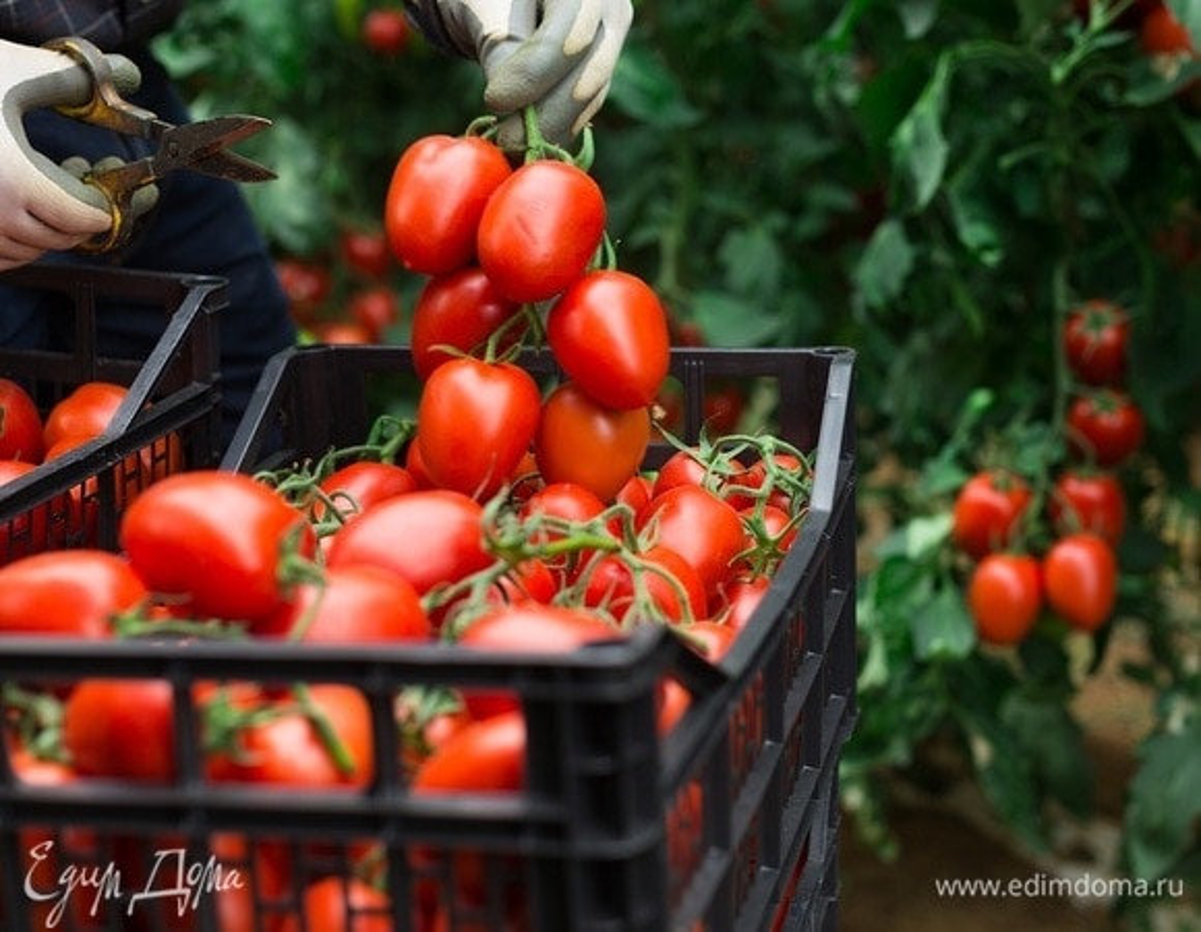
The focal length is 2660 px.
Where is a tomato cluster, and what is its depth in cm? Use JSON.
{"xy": [1057, 498], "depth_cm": 193.9}
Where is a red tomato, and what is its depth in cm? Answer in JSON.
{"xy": [214, 541], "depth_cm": 110.4}
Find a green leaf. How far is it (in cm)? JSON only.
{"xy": [922, 141], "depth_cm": 183.1}
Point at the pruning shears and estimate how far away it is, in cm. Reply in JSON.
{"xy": [162, 133], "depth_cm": 136.5}
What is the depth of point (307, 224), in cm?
247.3
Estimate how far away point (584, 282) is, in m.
1.324
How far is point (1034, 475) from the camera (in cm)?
194.0
